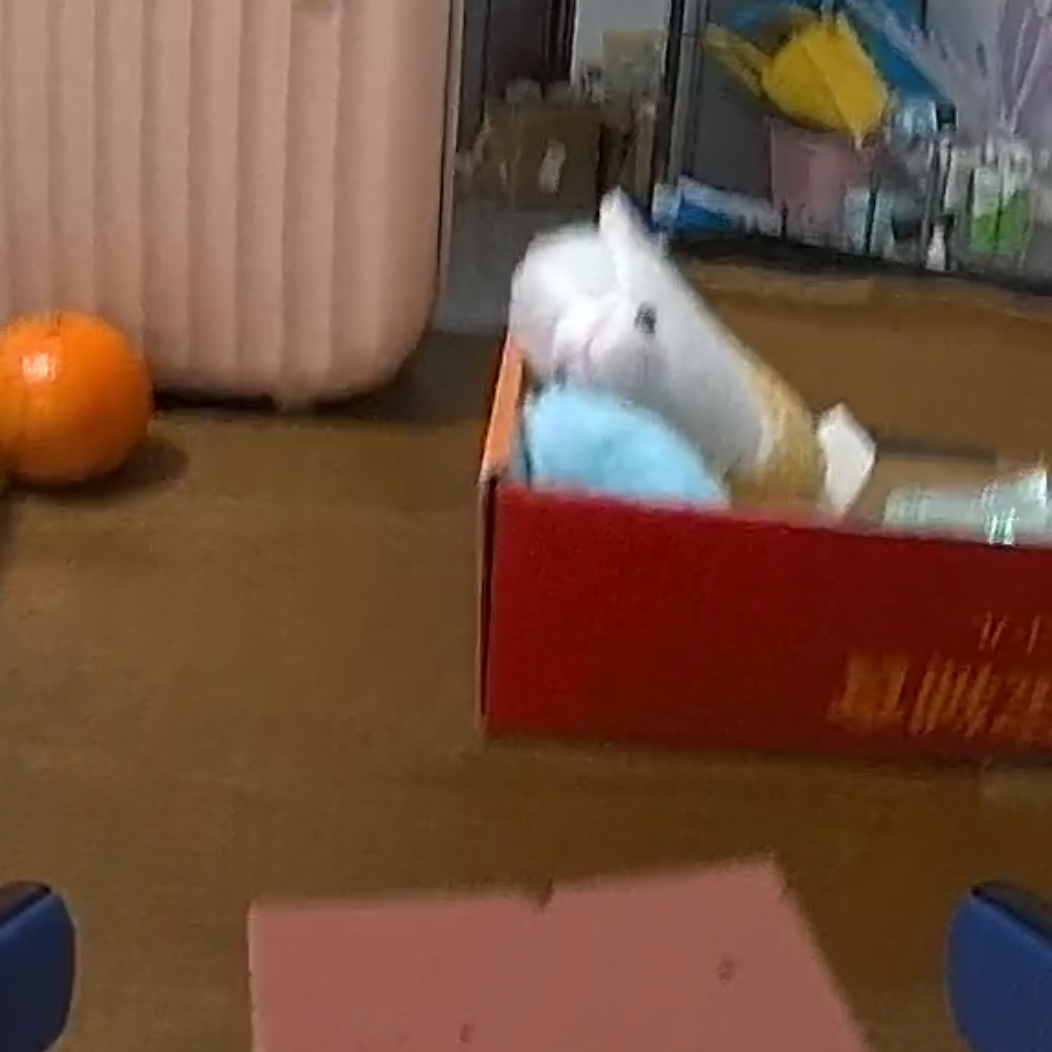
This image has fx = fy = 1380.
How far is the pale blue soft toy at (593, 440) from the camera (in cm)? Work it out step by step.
Physical span ≈ 4.4 cm
Edges: (521, 429), (699, 457)
Span in pixels = sqrt((699 - 521)^2 + (457 - 429)^2) = 180 px
Distance = focal length * physical span / span in pixels = 1380 * 4.4 / 180 = 33.7 cm
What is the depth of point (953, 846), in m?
0.32
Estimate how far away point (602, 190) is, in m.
4.20
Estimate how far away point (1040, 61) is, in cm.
216.7
